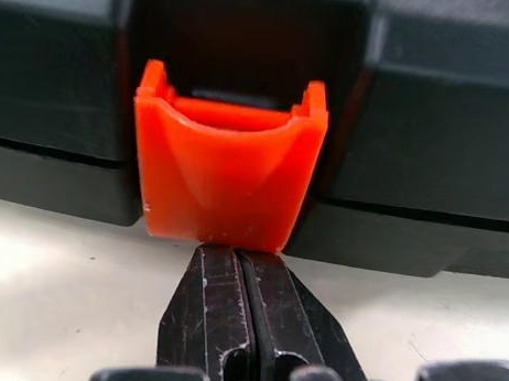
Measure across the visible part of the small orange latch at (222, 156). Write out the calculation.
Physical size ~ 2.8 cm
Edges: (137, 145), (314, 169)
Apparent size = sqrt((314 - 137)**2 + (169 - 145)**2) = 179 px
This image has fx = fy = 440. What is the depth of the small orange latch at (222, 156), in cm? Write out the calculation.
Depth = focal length * physical size / apparent size = 440 * 2.8 / 179 = 6.9 cm
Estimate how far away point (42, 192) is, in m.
0.095
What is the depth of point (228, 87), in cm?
7.4
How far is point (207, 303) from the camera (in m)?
0.071
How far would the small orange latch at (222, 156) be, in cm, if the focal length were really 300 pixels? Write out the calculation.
Depth = focal length * physical size / apparent size = 300 * 2.8 / 179 = 4.7 cm
